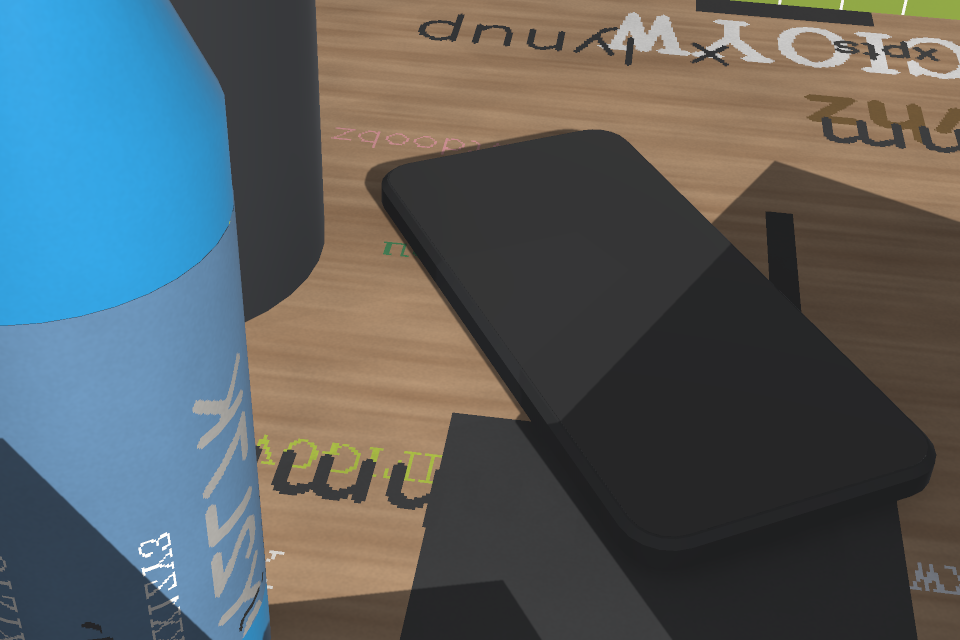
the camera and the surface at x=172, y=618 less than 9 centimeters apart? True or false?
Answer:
False.
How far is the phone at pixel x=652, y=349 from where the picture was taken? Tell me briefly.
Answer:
The camera is 30.2 centimeters from the phone at pixel x=652, y=349.
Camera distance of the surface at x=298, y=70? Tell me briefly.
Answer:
Estimated at 30.1 centimeters.
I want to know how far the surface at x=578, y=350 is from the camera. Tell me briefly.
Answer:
Looks like 30.1 centimeters.
